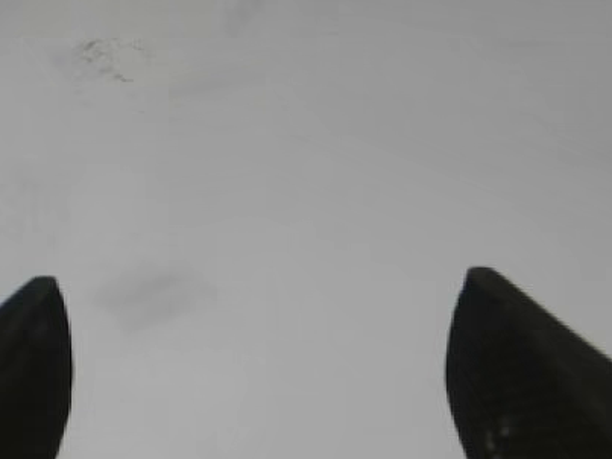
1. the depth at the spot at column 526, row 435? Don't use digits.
Ninety-eight millimetres.
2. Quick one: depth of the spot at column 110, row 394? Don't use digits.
Three hundred forty-six millimetres.
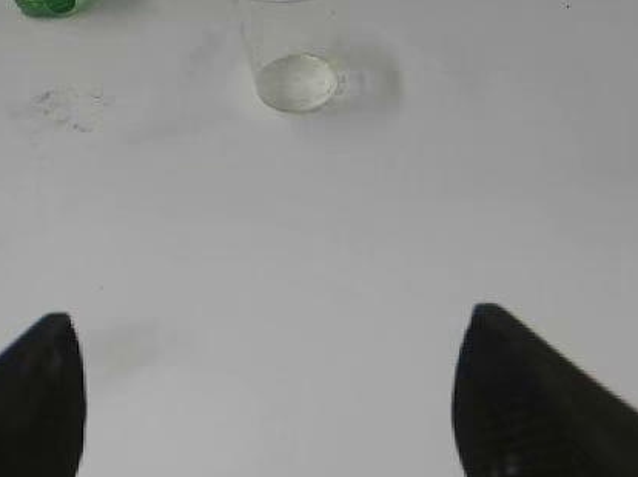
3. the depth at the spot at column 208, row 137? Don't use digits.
Four hundred fifty-two millimetres.
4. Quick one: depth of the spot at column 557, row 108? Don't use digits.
Four hundred fifty-five millimetres.
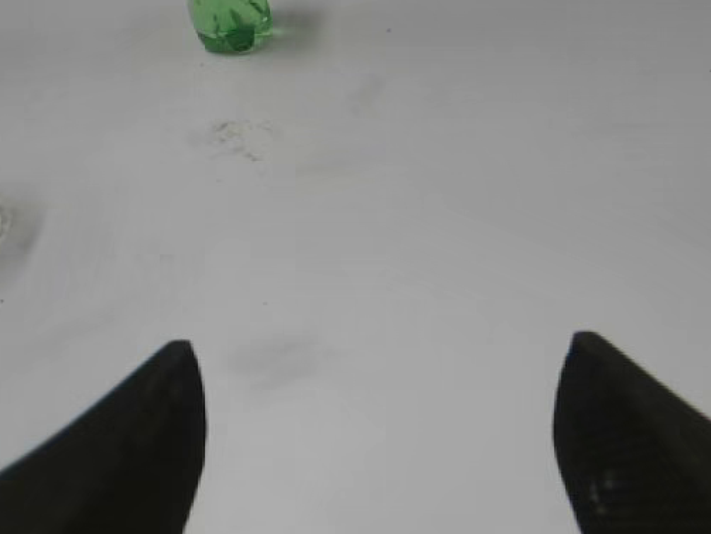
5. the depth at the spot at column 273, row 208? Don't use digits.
Four hundred forty-four millimetres.
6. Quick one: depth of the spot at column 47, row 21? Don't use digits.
Five hundred ninety-six millimetres.
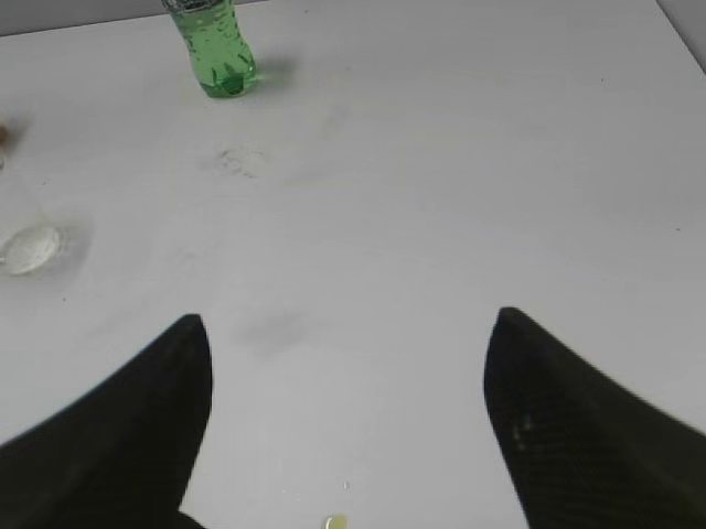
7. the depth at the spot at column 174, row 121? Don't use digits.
Five hundred thirty-four millimetres.
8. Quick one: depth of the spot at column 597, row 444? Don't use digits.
Seventy-six millimetres.
